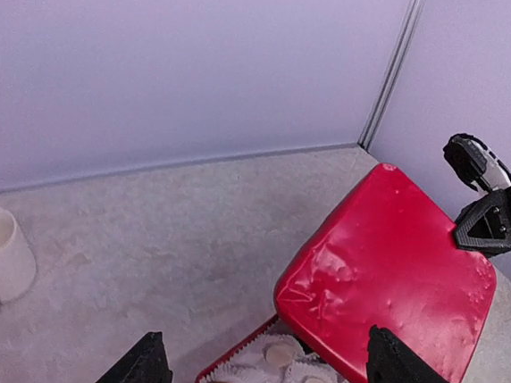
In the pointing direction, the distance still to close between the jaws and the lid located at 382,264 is 122mm.
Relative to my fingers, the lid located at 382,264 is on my right.
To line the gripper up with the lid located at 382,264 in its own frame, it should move 94mm to the right and 67mm down.
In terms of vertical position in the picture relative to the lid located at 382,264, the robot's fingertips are further down.
